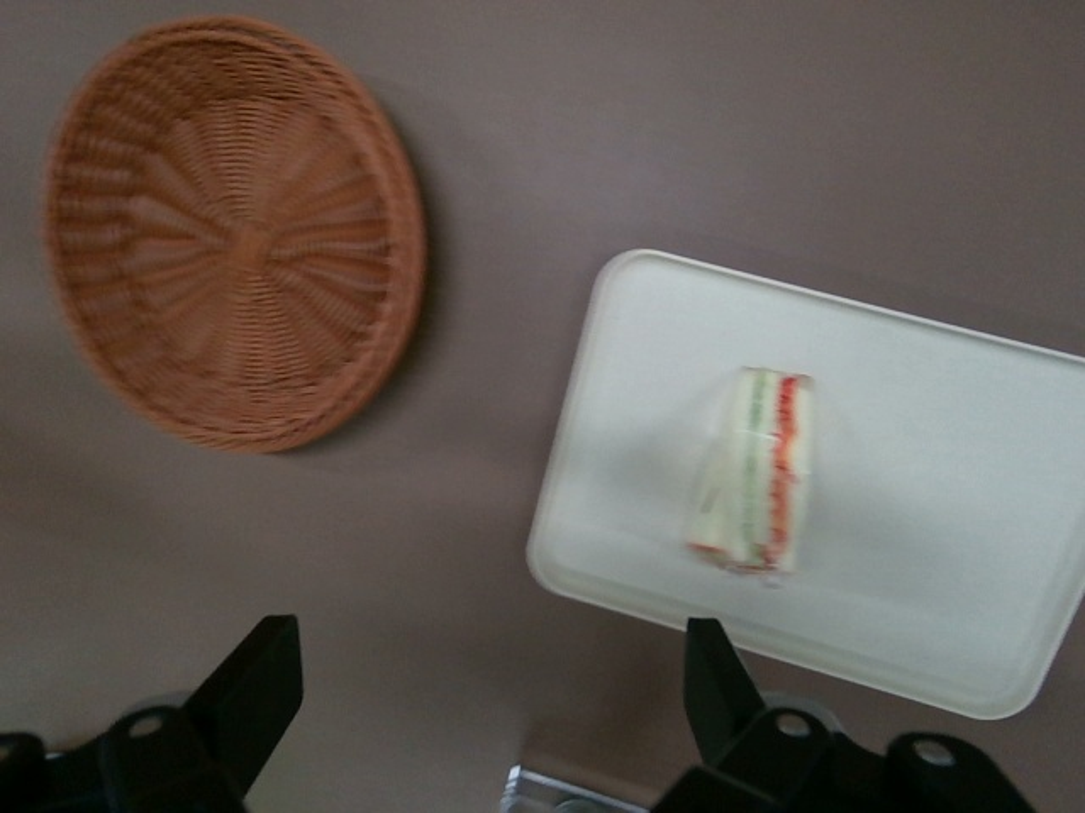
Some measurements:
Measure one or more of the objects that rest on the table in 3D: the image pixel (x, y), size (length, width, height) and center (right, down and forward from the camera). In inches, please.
- clear plastic object: [750, 510], [5.7, 2.3, 3.8], [5.5, 2.0, 17.0] in
- brown wicker basket: [236, 224], [11.1, 11.1, 2.4], [-8.5, -4.5, 19.0] in

